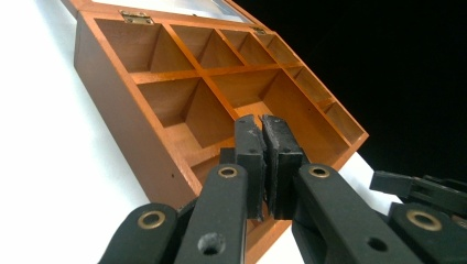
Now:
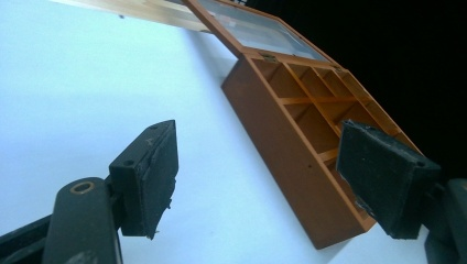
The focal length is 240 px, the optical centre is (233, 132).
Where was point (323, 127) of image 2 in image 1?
[216, 109]
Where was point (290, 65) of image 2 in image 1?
[175, 27]
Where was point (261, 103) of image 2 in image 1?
[111, 86]
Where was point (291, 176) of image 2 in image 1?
[159, 189]
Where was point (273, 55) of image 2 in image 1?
[148, 14]
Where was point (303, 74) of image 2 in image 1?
[207, 39]
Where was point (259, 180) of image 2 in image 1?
[115, 200]
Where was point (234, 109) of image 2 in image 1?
[91, 96]
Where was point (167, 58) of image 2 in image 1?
out of view
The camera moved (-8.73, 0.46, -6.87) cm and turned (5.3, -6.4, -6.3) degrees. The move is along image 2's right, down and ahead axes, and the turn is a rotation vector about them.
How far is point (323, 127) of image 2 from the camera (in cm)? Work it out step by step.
Same point in image 1: (216, 109)
Lens distortion: small
Without the rotation = (216, 109) rotated by (-5.3, 6.4, 6.3) degrees = (244, 131)
Parallax in x = 244 - 323 = -79 px
Pixels from centre = 244 - 233 = 11 px
Depth = (focal length * move right - pixels from centre * move ahead) / parallax = (240 * (-8.73) - 11 * (-6.87)) / (-79) = (-2095.2 - (-75.57)) / (-79) = -2019.63 / (-79) = 25.6 cm
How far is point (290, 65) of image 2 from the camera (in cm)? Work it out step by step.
Same point in image 1: (175, 27)
Lens distortion: small
Without the rotation = (175, 27) rotated by (-5.3, 6.4, 6.3) degrees = (214, 50)
Parallax in x = 214 - 290 = -76 px
Pixels from centre = 214 - 233 = -19 px
Depth = (focal length * move right - pixels from centre * move ahead) / parallax = (240 * (-8.73) - (-19) * (-6.87)) / (-76) = (-2095.2 - 130.53) / (-76) = -2225.73 / (-76) = 29.3 cm
